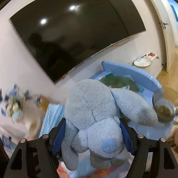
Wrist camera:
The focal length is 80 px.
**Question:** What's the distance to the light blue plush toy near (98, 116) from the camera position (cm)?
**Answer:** 9.2

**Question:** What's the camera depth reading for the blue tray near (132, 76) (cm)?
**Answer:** 37.3

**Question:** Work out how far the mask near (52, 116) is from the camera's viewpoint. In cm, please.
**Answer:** 11.4

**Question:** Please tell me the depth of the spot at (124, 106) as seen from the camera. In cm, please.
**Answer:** 9.6

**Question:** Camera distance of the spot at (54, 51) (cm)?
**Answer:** 37.7

